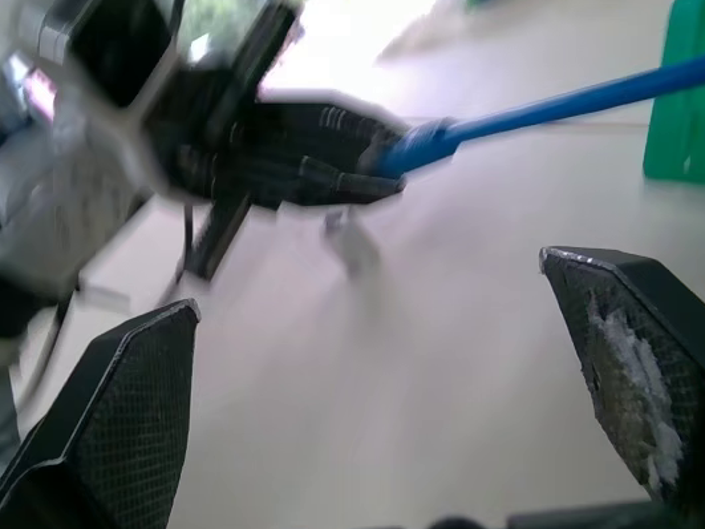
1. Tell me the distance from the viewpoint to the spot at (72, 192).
22.3 centimetres
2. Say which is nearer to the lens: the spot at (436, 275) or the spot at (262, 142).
The spot at (262, 142)
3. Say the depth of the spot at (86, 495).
5.9 centimetres
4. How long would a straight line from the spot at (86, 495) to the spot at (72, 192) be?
19.7 centimetres
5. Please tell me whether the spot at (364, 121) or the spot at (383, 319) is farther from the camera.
The spot at (383, 319)
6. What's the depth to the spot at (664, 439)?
6.7 centimetres
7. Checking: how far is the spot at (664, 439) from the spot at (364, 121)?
13.9 centimetres
